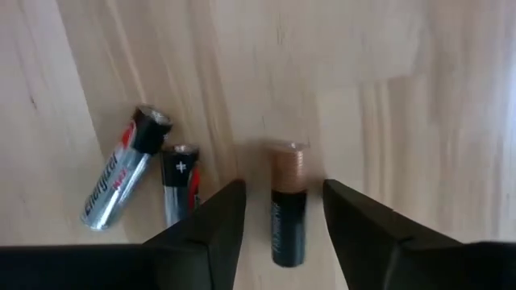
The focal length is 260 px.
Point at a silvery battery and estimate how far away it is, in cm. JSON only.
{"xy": [149, 127], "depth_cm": 9.1}
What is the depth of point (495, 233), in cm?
12.0
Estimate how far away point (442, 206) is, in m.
0.12
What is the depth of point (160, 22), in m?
0.10
